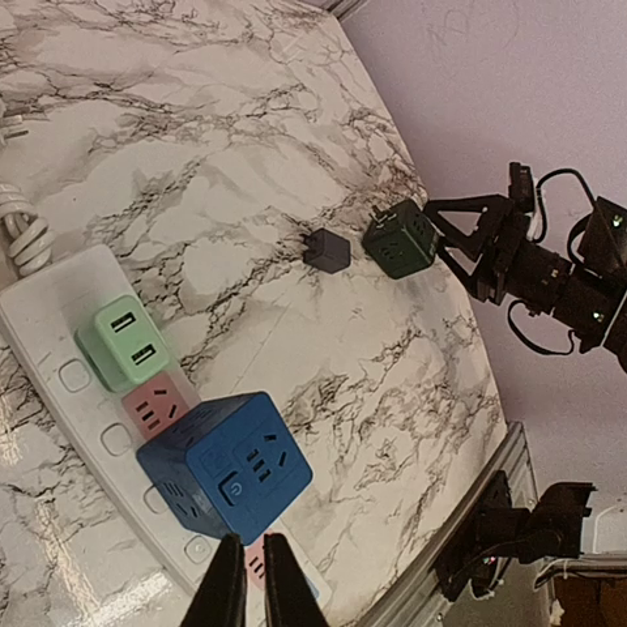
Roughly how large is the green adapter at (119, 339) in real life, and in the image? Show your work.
Actual span ≈ 3.9 cm
Edge pixels: (100, 310), (146, 380)
Span in pixels = √((146 - 100)² + (380 - 310)²) = 84 px
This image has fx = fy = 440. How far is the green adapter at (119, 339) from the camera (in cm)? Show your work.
Depth = focal length × actual span / span in pixels = 440 × 3.9 / 84 = 20.4 cm
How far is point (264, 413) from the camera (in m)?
0.219
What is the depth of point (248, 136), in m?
0.389
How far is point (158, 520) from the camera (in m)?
0.231
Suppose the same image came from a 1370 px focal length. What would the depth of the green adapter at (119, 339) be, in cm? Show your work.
Depth = focal length × actual span / span in pixels = 1370 × 3.9 / 84 = 63.6 cm
